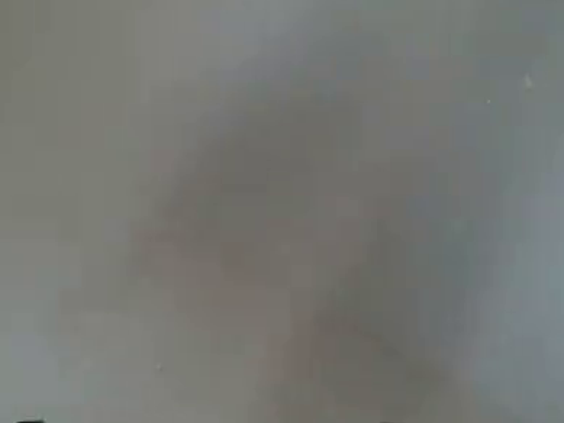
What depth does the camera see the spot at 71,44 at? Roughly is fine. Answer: It's about 40 cm away.
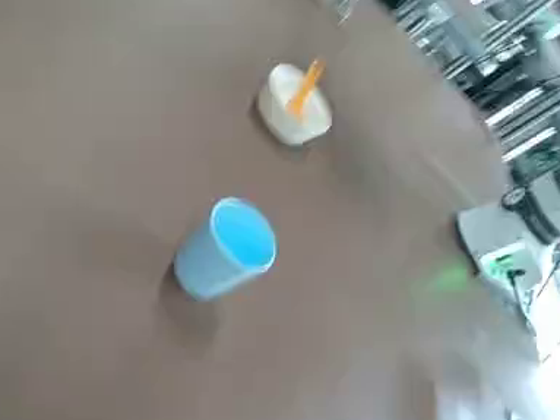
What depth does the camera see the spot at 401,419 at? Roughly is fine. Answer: It's about 70 cm away.
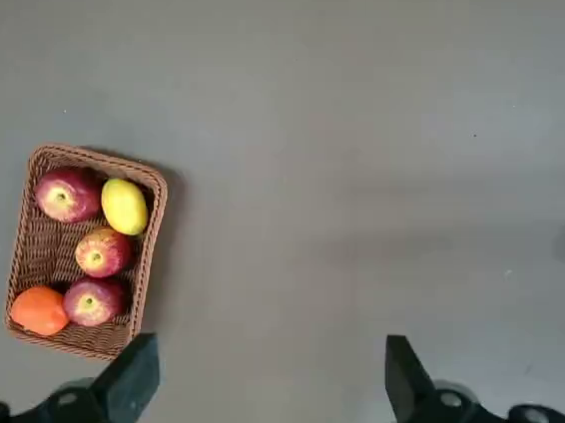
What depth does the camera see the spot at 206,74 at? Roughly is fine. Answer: It's about 58 cm away.
